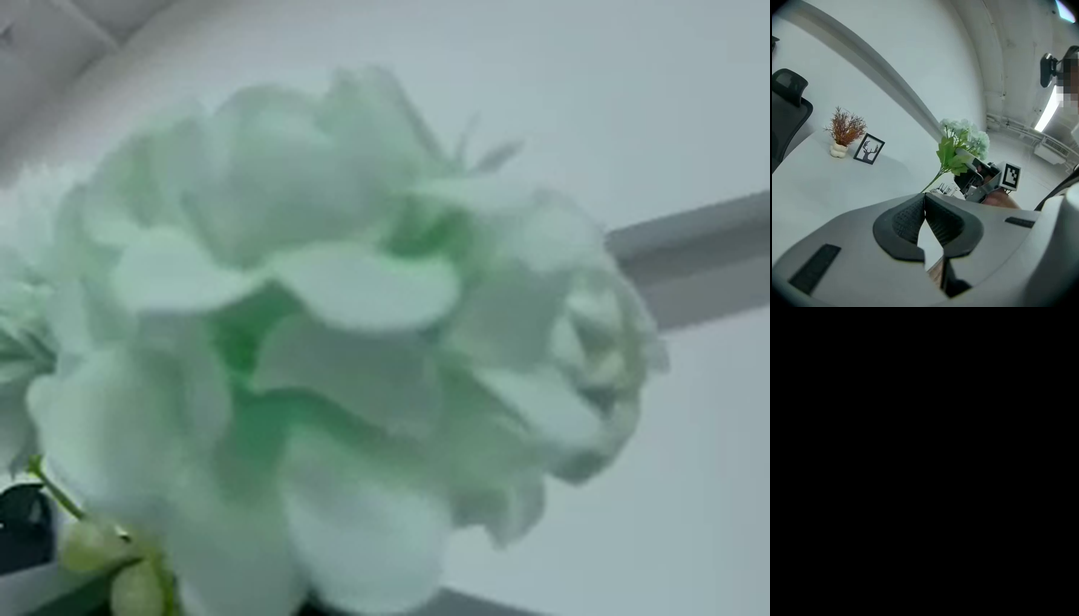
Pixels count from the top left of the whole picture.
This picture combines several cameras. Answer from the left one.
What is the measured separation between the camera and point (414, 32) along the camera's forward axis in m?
1.030

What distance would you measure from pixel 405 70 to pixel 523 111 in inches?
11.73

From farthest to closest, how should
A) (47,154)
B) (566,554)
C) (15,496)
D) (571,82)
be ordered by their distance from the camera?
(47,154) > (15,496) > (571,82) > (566,554)

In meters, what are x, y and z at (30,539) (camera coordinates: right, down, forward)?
(-1.016, 0.723, 0.907)

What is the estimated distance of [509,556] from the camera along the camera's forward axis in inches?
29.83

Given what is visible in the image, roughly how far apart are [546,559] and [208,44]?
1.694 metres

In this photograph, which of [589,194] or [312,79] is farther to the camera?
[312,79]

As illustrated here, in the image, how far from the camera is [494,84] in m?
0.918

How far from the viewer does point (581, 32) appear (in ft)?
2.956

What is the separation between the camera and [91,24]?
1392 millimetres

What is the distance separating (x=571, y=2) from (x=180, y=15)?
4.573 feet

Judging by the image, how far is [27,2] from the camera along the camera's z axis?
1.192 metres

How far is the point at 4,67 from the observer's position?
139.3 centimetres

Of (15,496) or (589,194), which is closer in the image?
(589,194)

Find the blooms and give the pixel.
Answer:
(290, 367)

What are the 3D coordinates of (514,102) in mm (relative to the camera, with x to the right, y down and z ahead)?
(279, -412, 892)

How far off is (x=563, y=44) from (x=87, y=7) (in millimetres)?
1778

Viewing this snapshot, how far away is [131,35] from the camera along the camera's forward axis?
154.2 cm
